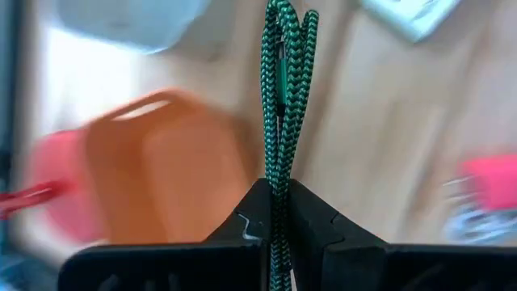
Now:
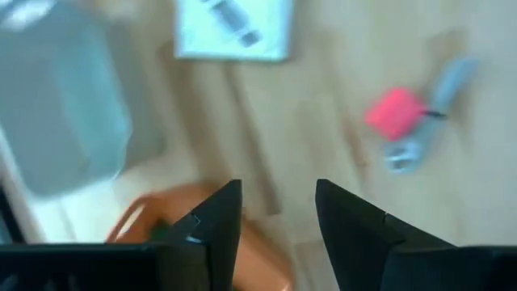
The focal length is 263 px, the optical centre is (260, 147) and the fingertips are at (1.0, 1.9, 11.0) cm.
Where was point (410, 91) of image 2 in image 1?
out of view
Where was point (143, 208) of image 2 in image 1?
[165, 104]
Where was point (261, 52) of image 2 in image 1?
[410, 18]
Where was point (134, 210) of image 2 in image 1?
[154, 101]
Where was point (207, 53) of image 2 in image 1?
out of view
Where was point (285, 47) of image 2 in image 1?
[438, 26]
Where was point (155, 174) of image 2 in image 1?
[195, 75]
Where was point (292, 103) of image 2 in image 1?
[393, 94]
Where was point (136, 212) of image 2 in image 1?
[156, 104]
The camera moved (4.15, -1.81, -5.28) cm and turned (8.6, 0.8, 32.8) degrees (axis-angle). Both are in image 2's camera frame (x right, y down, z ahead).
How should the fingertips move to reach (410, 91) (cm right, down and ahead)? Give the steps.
Same point in image 1: out of view, so can't triangulate
Estimated depth ≈ 25.5 cm
Right of the camera ≈ 14.8 cm
Down from the camera ≈ -5.5 cm
Offset = (right, down, depth) − fingertips = (14.8, -5.5, 25.5) − (1.0, 1.9, 11.0) = (13.8, -7.4, 14.5) cm
Would closing now pinch that exact spot? no
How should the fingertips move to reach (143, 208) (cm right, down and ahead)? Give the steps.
Same point in image 1: (165, 104)
Lens distortion: small
With the camera's turn undone = (165, 104) rotated by (-8.6, -0.8, -32.8) degrees = (164, 201)
Shift in x = 164 − 143 = 21 px
Pixels from centre = 164 − 260 = -96 px
Depth = (focal length × move right − pixels from centre × move ahead) / shift = (263 × 4.15 − (-96) × (-5.28)) / 21 = (1091.45 − 506.88) / 21 = 584.57 / 21 = 27.8 cm
Right of the camera = (x − centre x) × depth / focal length = (143 − 260) × 27.8 / 263 = -12.4 cm
Down from the camera = (y − centre y) × depth / focal length = (208 − 147) × 27.8 / 263 = 6.4 cm
Offset = (right, down, depth) − fingertips = (-12.4, 6.4, 27.8) − (1.0, 1.9, 11.0) = (-13.4, 4.5, 16.8) cm
Would closing now pinch that exact spot? no
